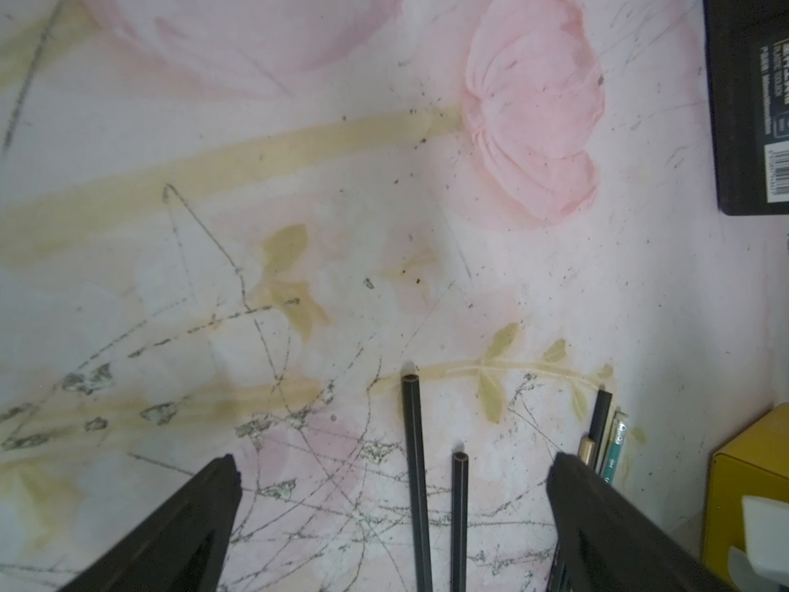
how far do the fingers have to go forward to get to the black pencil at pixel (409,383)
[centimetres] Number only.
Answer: 4.4
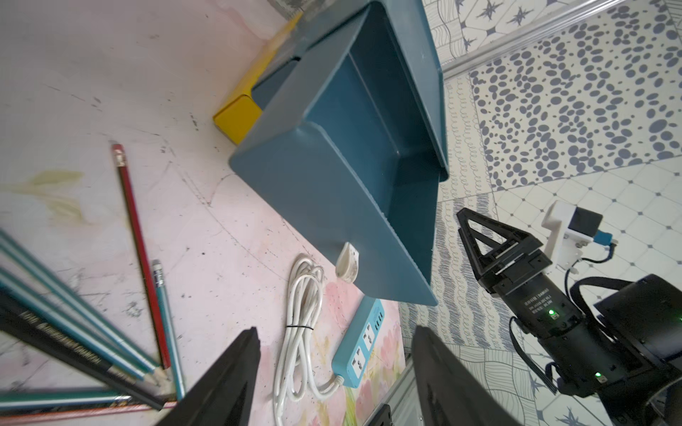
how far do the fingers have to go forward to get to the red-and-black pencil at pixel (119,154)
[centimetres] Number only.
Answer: 14.7
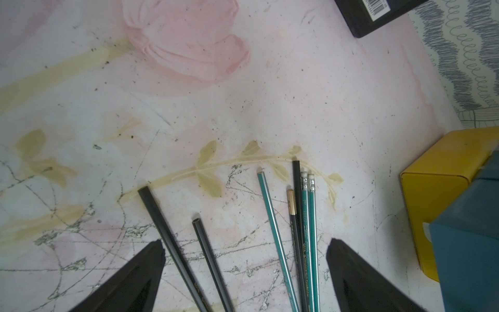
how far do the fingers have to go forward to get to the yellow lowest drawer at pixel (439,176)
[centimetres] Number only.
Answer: 13.9
